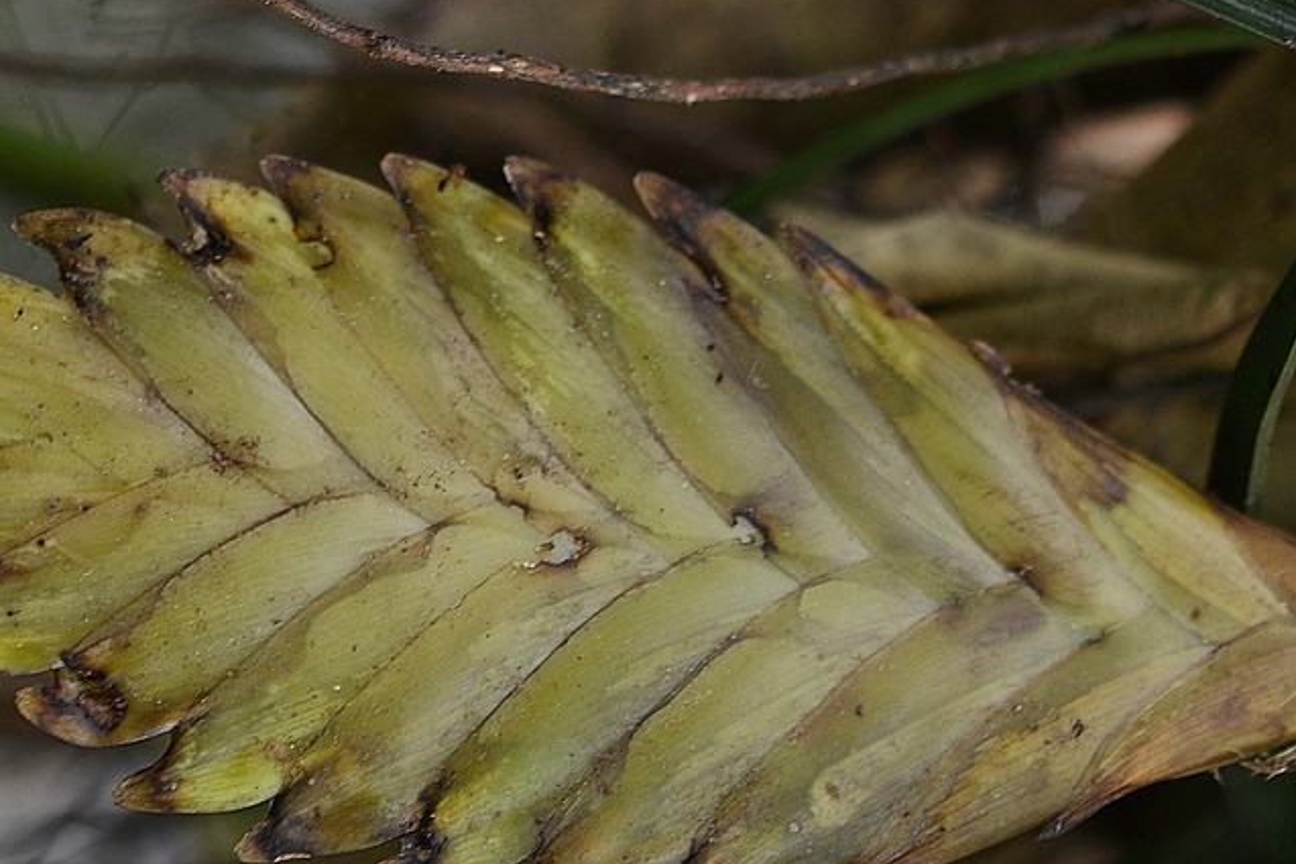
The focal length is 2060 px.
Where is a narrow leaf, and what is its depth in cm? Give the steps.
Location: (971, 96)
Edge pixels: (727, 200), (1227, 29)
Size in the image = √((1227 − 727)² + (200 − 29)²) = 528 px
Physical size ≈ 5.6 cm
Distance from the camera = focal length × physical size / size in the image = 2060 × 5.6 / 528 = 21.8 cm
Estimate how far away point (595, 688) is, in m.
0.16
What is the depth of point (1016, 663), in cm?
16.0
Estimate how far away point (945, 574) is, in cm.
16.2
